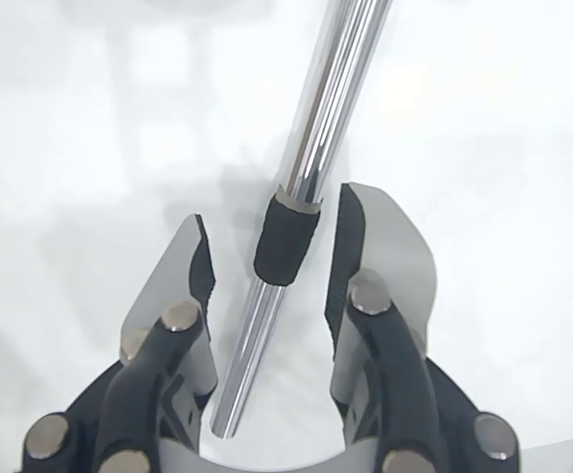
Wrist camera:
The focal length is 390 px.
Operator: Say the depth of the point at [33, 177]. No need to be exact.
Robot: 15 centimetres
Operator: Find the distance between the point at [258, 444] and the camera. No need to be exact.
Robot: 23 centimetres
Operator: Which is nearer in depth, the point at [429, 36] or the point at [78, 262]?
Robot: the point at [429, 36]
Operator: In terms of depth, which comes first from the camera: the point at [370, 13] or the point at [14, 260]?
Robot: the point at [370, 13]
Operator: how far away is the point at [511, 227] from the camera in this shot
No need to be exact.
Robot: 16 centimetres
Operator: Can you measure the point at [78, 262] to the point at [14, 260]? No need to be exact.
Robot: 3 centimetres
